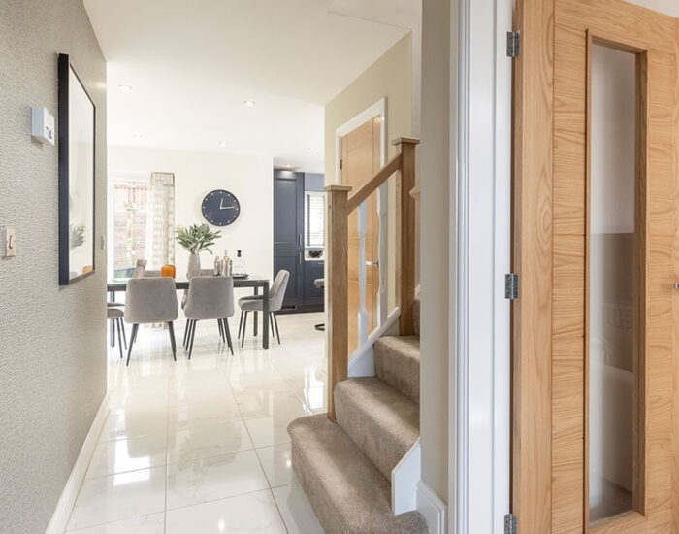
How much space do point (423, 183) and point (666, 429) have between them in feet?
4.32

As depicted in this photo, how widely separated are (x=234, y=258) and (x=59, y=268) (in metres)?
5.14

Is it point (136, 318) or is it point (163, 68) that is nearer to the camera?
point (163, 68)

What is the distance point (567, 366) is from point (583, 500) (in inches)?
18.4

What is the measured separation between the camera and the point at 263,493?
2.11 metres

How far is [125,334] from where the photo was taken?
19.2 ft

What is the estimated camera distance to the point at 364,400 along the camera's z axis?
2123mm

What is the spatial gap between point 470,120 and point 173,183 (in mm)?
6186

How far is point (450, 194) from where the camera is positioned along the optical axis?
141 centimetres

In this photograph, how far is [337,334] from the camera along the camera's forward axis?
2.32 m

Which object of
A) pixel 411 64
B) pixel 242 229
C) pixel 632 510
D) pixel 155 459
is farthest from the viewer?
pixel 242 229

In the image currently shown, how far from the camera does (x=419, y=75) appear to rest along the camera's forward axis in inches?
125

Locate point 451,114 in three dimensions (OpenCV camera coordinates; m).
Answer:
(0.37, -0.50, 1.40)

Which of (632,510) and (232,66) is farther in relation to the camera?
(232,66)

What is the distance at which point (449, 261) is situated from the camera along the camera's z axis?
1422 mm

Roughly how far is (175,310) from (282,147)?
3.09 meters

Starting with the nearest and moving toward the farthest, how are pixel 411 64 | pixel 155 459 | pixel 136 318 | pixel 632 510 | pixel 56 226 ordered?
pixel 632 510
pixel 56 226
pixel 155 459
pixel 411 64
pixel 136 318

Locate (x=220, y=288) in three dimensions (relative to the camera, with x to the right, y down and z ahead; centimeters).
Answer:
(-134, 25, 482)

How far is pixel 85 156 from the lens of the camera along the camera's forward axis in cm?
247

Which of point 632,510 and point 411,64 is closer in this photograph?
point 632,510

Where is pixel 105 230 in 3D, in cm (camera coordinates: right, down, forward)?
(-176, -27, 321)

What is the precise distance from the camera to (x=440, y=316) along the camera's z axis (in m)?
1.52

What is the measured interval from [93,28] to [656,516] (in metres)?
4.09
